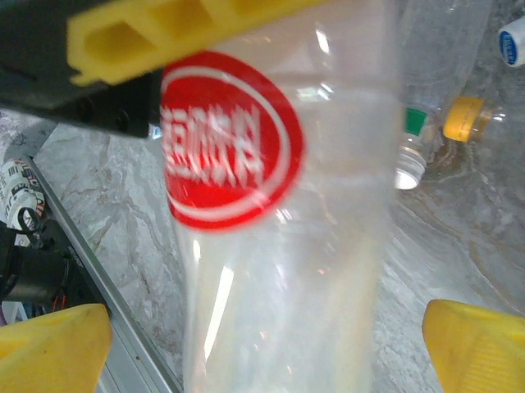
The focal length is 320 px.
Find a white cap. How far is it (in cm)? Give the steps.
Location: (511, 34)
Edge pixels: (511, 22), (511, 66)
Size in pixels = 66 - 22 = 44 px
Real size ≈ 2.9 cm
Distance from the camera = focal length * real size / size in pixels = 320 * 2.9 / 44 = 21.1 cm
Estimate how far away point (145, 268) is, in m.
0.354
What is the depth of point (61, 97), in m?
0.062
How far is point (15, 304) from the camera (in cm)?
42.7
